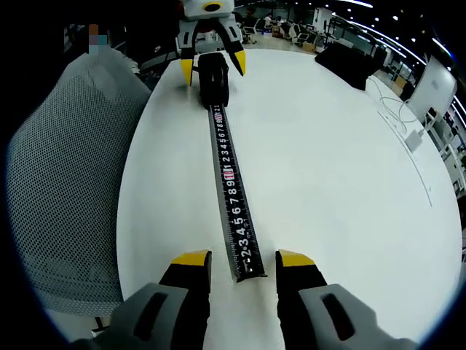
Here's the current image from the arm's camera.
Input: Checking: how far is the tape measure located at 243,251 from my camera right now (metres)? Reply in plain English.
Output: The z-distance from the camera to the tape measure located at 243,251 is 0.122 m.
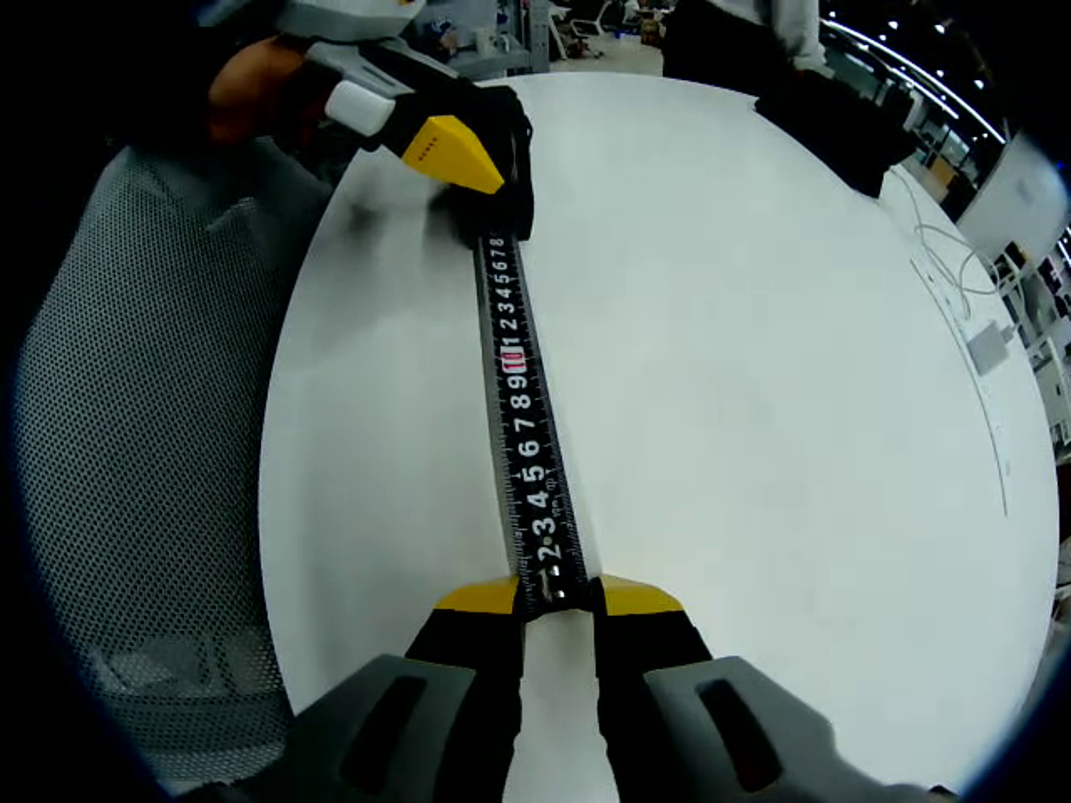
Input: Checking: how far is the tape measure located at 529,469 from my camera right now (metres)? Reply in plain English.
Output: The z-distance from the camera to the tape measure located at 529,469 is 0.132 m.
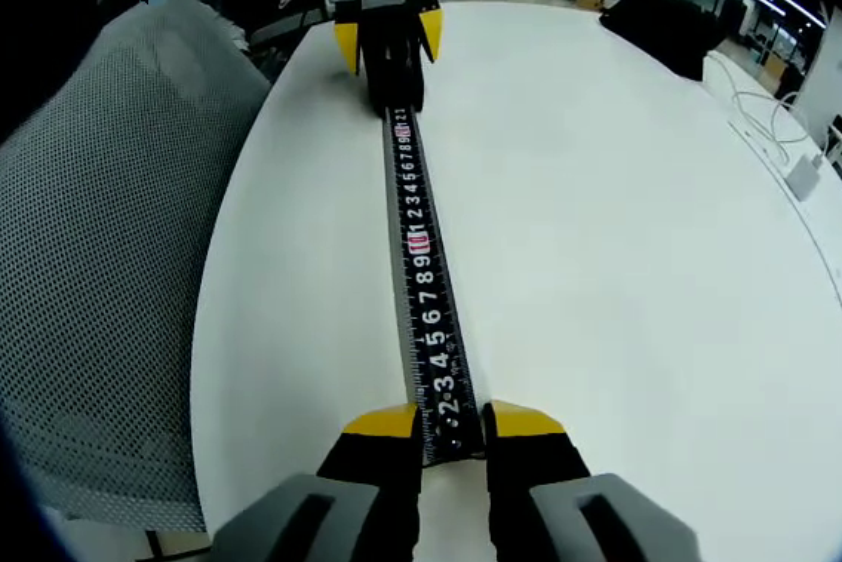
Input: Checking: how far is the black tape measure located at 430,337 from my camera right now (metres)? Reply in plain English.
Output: The z-distance from the camera to the black tape measure located at 430,337 is 0.133 m.
